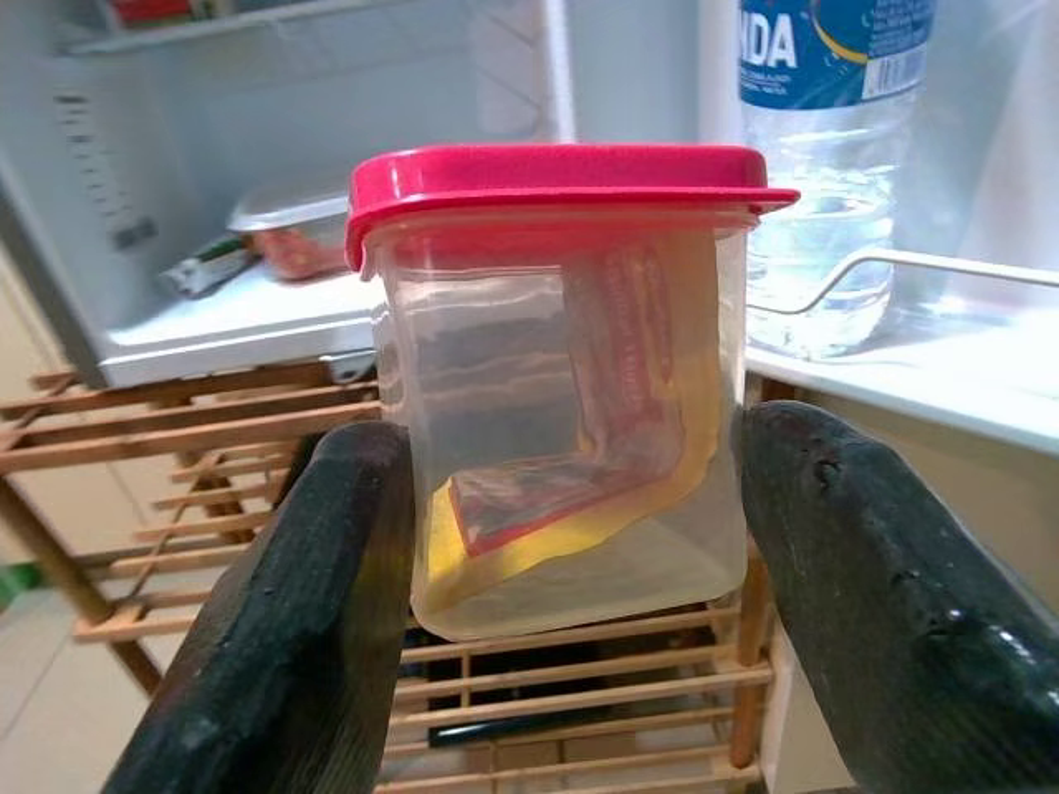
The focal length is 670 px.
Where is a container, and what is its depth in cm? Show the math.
Position in the image: (619, 306)
Edge pixels: (570, 146), (577, 622)
Apparent size = √((577 − 570)² + (622 − 146)²) = 476 px
Physical size ≈ 7.4 cm
Distance from the camera = focal length × physical size ÷ apparent size = 670 × 7.4 ÷ 476 = 10.4 cm
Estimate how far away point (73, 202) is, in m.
0.480
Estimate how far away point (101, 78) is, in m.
0.520
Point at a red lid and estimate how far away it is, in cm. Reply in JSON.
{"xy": [432, 177], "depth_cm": 8.5}
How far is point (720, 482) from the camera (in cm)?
10.9
